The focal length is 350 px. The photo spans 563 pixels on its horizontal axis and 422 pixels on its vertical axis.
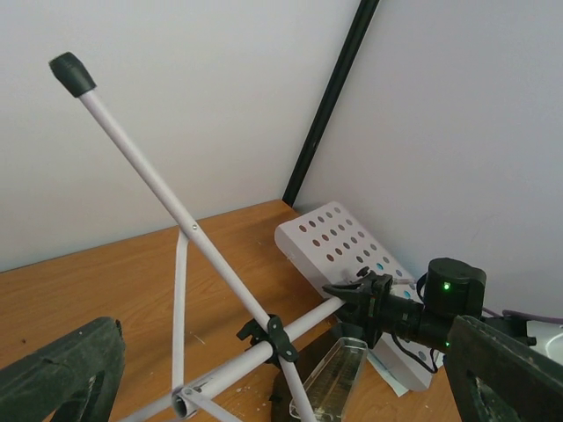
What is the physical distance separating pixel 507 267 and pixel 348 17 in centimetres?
66.4

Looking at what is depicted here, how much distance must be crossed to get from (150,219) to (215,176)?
173 mm

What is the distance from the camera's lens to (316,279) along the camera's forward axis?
666 mm

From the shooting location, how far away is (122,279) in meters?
0.629

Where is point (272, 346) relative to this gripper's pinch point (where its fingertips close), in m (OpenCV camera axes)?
(-0.008, 0.112, 0.278)

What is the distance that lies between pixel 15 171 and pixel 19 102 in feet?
0.349

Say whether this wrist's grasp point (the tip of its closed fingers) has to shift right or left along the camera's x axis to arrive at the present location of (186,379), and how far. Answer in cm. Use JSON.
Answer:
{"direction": "left", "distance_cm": 14.0}

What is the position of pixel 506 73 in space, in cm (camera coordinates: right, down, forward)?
(43.9, -26.8, 65.7)

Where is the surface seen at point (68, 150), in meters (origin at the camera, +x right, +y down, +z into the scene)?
(-0.327, -0.095, 0.530)

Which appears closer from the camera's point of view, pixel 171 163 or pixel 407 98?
pixel 171 163

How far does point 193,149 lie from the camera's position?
27.81 inches

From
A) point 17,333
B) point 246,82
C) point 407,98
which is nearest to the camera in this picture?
point 17,333

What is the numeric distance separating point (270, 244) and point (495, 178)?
0.515 m

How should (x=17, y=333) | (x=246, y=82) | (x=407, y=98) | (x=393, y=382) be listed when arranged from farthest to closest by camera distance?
(x=407, y=98) → (x=246, y=82) → (x=393, y=382) → (x=17, y=333)

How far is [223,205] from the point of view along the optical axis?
0.889 meters

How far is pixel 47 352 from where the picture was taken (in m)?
0.070

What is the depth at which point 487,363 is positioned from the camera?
0.074m

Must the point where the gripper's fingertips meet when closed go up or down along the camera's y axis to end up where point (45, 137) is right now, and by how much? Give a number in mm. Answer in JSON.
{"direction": "up", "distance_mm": 144}

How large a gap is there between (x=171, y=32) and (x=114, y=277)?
1.412ft

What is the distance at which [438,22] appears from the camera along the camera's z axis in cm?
72.1

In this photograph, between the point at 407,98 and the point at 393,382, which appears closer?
the point at 393,382

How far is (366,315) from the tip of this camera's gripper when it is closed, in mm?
440

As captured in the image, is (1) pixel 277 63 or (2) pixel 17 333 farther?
(1) pixel 277 63

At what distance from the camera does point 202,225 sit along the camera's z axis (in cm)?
83.0

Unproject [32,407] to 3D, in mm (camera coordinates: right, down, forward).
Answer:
(-45, 36, 62)

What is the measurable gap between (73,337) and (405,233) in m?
0.865

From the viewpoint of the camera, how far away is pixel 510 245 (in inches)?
27.96
